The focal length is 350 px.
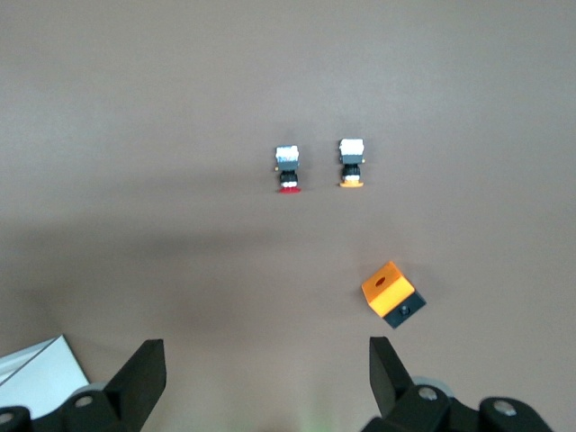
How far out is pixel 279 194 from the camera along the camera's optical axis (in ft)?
1.972

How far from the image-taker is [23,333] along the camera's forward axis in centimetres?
67.7

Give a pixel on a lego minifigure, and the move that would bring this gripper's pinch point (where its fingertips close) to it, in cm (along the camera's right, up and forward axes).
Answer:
[288, 168], offset (0.8, 13.8, 39.9)

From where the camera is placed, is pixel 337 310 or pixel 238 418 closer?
pixel 337 310

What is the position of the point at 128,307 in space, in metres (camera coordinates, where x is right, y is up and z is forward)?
(-0.308, -0.171, 0.658)

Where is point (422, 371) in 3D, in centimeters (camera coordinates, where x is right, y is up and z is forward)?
(25.6, -29.8, 66.9)

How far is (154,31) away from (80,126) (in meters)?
0.201

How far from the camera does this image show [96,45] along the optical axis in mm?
555

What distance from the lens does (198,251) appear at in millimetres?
629

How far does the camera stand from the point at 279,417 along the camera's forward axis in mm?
704

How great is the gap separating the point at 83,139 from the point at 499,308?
0.797 meters

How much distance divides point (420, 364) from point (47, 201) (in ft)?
2.478

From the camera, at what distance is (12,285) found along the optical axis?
0.655 m

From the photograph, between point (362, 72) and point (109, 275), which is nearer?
point (362, 72)

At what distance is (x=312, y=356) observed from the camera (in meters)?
0.670

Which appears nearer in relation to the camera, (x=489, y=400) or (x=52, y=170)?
(x=489, y=400)

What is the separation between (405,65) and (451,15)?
9.6cm

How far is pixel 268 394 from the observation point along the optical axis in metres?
0.693
